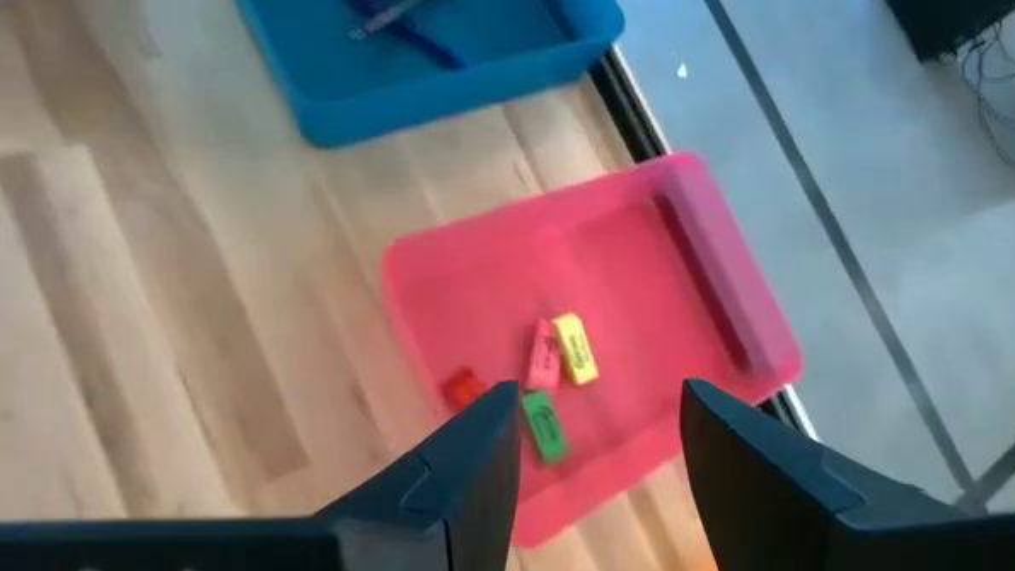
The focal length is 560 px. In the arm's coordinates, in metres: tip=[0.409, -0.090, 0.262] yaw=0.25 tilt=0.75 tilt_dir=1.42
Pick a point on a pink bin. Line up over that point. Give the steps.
Pink bin: pixel (616, 249)
Where the gripper would land: (429, 465)
Offset right in the image: about 0.136 m
Offset up in the image: about 0.169 m
Image right, in the arm's axes = (cos(yaw), sin(yaw)) = (cos(0.25), sin(0.25)) = (0.969, 0.247)
Image up, in the arm's axes = (-sin(yaw), cos(yaw)) = (-0.247, 0.969)
Move = offset right * image right + offset up * image up = 0.136 * (0.969, 0.247) + 0.169 * (-0.247, 0.969) = (0.090, 0.197) m
Target = tip + move = (0.409, -0.090) + (0.090, 0.197) = (0.499, 0.107) m
Distance to move = sqrt(0.090^2 + 0.197^2) = 0.217 m
Already lined up (within 0.02 m)? 0.217 >= 0.02, so no
